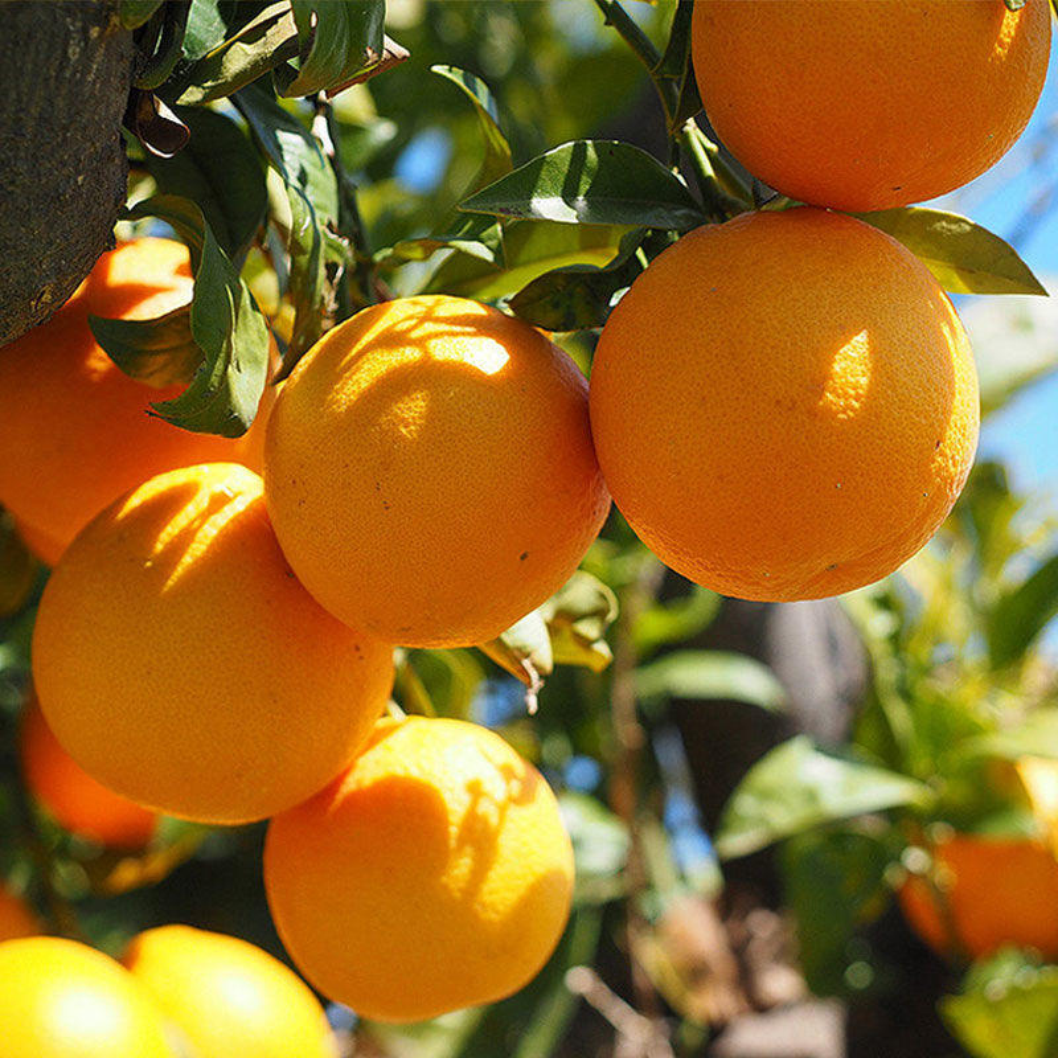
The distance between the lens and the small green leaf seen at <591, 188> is 37.9 centimetres.
